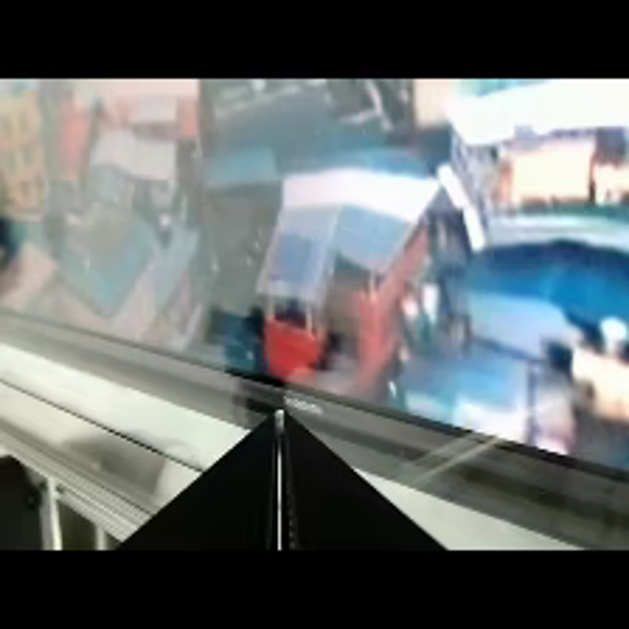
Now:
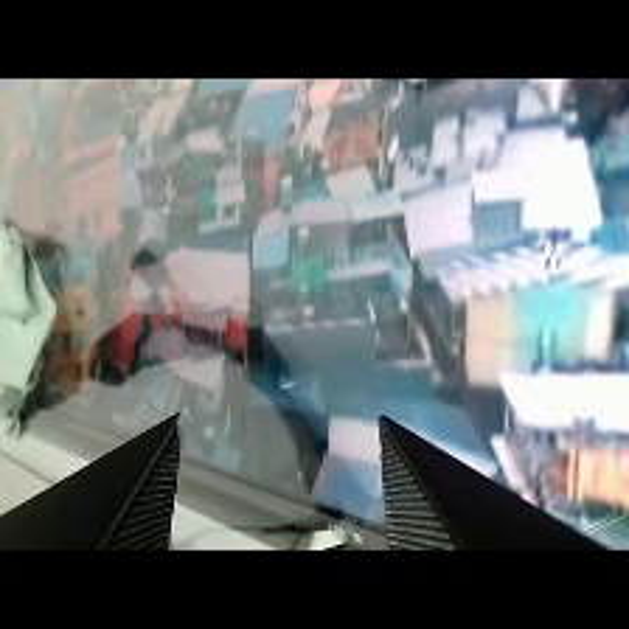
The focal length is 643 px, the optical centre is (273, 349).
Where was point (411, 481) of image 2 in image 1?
on the gripper
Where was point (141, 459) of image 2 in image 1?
on the gripper
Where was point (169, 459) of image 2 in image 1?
on the gripper
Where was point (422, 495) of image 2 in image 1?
on the gripper
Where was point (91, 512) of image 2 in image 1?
on the gripper
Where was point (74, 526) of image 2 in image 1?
on the gripper
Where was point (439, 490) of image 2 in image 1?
on the gripper
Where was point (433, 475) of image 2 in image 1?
on the gripper
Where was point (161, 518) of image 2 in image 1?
on the gripper
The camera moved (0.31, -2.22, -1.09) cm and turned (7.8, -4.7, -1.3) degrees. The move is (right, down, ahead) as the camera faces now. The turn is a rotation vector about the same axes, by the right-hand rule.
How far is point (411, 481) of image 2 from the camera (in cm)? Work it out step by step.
In image 1: it moves with the camera, so can't triangulate
Depth by eye ≈ 16.2 cm
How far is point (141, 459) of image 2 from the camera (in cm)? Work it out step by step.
In image 1: it moves with the camera, so can't triangulate
Depth by eye ≈ 15.9 cm
